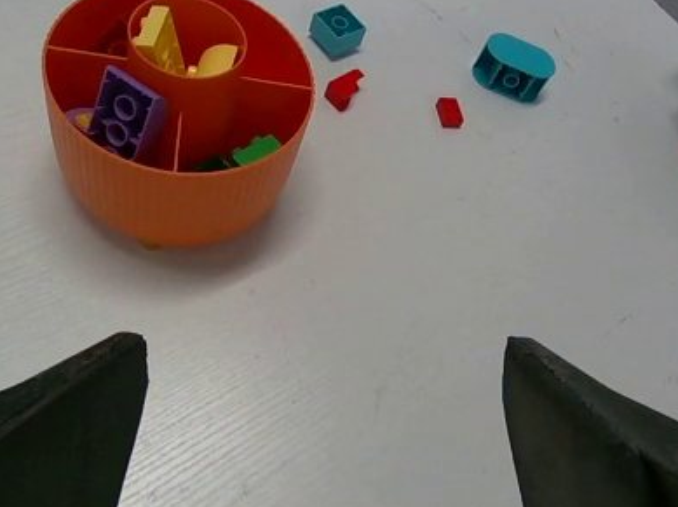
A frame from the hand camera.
**Question:** Does nudging the small red lego seen at (342,89) on its right side, as the camera sees it, move it farther or closer, relative to the purple brick seen at (128,121)?
A: closer B: farther
**Answer:** A

**Question:** If a perception system reported the purple brick seen at (128,121)'s side relative to the gripper in the camera view without error, which side would it report, left or right?
A: left B: right
**Answer:** A

**Question:** To push the orange bowl seen at (162,204) off the nearer of the photo's left and right edges, which side of it do I poke, left or right?
A: right B: left
**Answer:** A

**Question:** Scanning this image right to left, as in Arabic, would you reach the orange bowl seen at (162,204) after or before the centre?
A: after B: before
**Answer:** A

**Question:** Dragging both straight at the camera, does the small red lego seen at (342,89) reach it after the purple brick seen at (128,121)?
A: no B: yes
**Answer:** B

